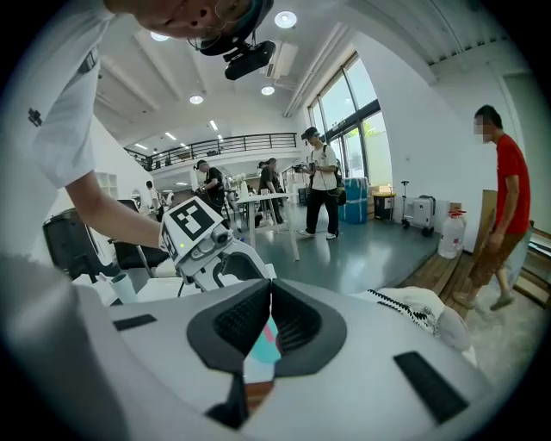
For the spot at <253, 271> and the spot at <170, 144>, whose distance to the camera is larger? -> The spot at <170, 144>
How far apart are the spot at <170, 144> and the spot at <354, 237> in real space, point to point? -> 26.2 feet
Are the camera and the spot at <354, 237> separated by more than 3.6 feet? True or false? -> True
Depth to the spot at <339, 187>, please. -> 5.4 feet
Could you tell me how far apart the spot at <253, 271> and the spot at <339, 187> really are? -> 5.8 feet
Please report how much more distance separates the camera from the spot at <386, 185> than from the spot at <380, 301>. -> 6.2 feet
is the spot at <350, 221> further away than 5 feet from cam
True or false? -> True
